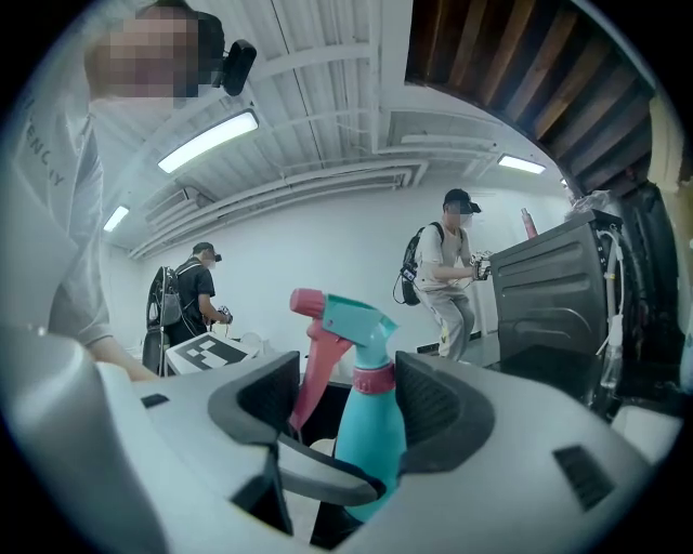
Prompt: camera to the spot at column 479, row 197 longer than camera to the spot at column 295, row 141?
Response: yes

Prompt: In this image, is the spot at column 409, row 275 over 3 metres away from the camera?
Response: no

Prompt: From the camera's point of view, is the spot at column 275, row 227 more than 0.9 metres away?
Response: yes

